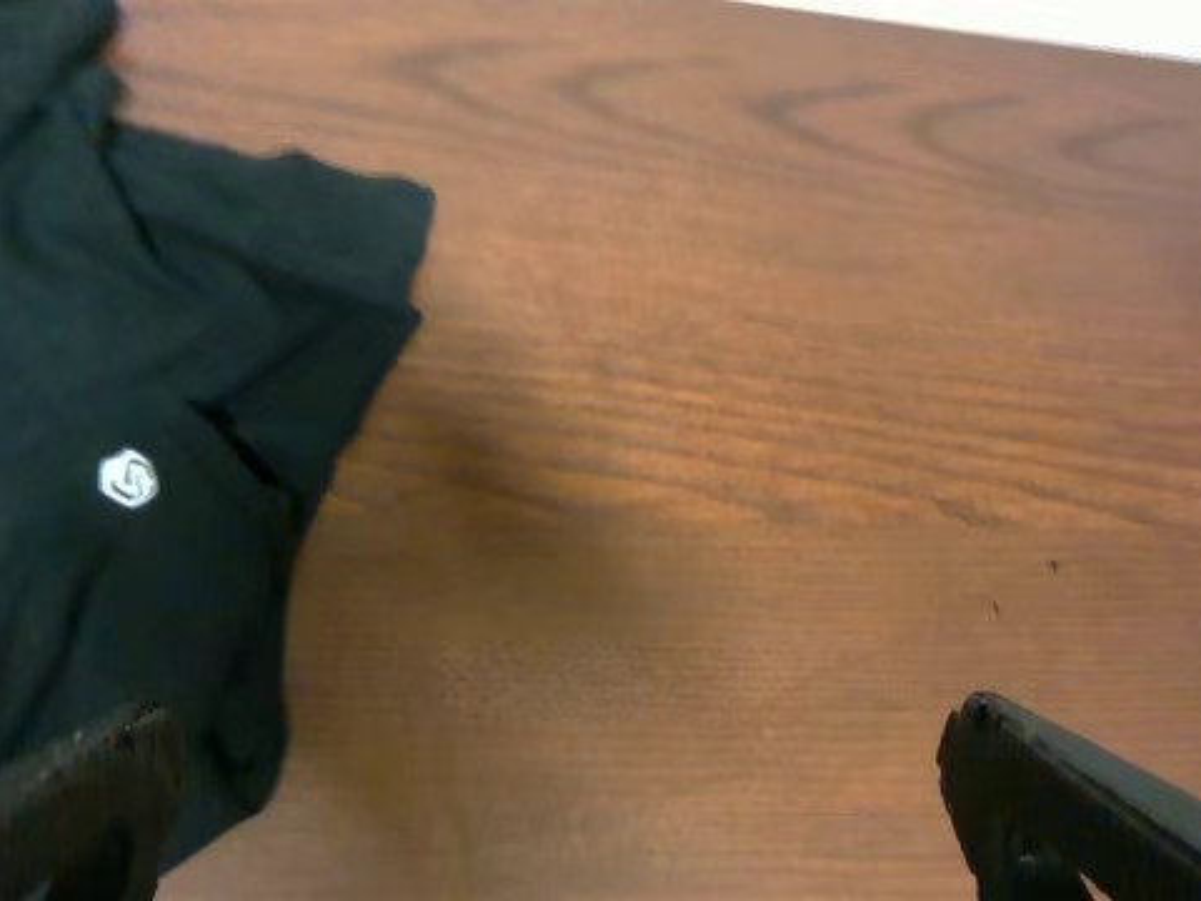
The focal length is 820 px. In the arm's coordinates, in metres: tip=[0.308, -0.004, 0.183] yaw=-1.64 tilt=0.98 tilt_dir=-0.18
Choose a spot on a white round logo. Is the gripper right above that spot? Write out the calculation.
White round logo: at (128, 481)
Going straight down, the gripper lands at: (456, 847)
Gap right in the image: about -0.116 m
Gap up in the image: about 0.103 m
Image right, in the arm's axes = (cos(yaw), sin(yaw)) = (cos(-1.64), sin(-1.64)) = (-0.069, -0.998)
Image up, in the arm's axes = (-sin(yaw), cos(yaw)) = (0.998, -0.069)
Move = gap right * image right + gap up * image up = -0.116 * (-0.069, -0.998) + 0.103 * (0.998, -0.069) = (0.111, 0.109) m
Target = tip + move = (0.308, -0.004) + (0.111, 0.109) = (0.419, 0.105) m
Length of the move = sqrt(0.111^2 + 0.109^2) = 0.156 m
Lined up (within 0.02 m)? 0.156 >= 0.02, so no
